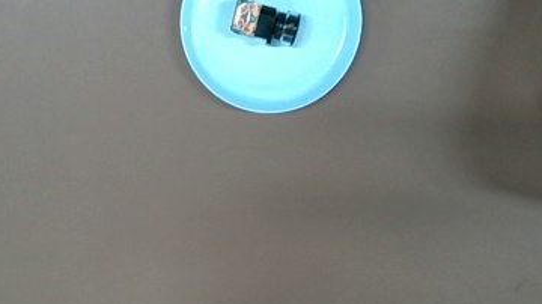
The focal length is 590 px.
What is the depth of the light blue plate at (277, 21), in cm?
60.6
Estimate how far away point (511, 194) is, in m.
0.644
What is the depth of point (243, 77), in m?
0.622
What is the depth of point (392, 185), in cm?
64.6
